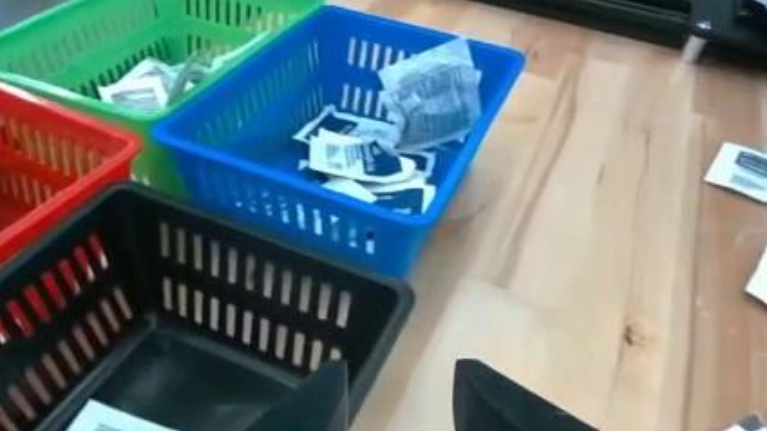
[INFO] the black bin @ (78,392) L-R distance from jaws: 0.103 m left.
[INFO] the black bin @ (78,392) vertical displacement from end effector boresight, wrist camera: 0.046 m down.
